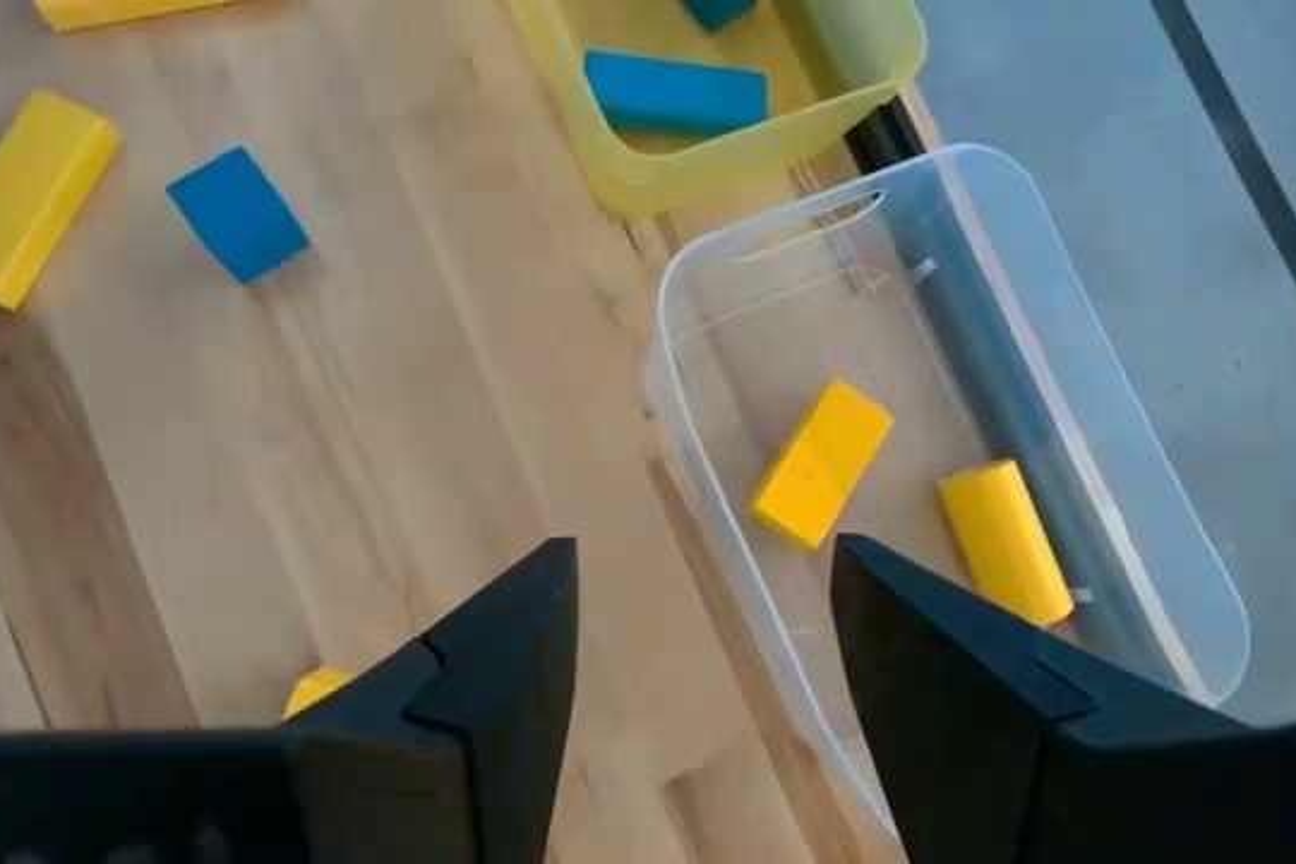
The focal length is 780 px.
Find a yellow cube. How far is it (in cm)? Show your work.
Position in the image: (831, 447)
Opposite edges: (782, 528), (866, 397)
Apparent size = √((866 − 782)² + (528 − 397)²) = 156 px
Physical size ≈ 6.2 cm
Distance from the camera = focal length × physical size / apparent size = 780 × 6.2 / 156 = 31.0 cm
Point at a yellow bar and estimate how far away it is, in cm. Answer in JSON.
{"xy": [42, 169], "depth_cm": 27.2}
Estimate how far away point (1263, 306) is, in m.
1.456
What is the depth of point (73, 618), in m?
0.263
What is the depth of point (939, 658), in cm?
7.5
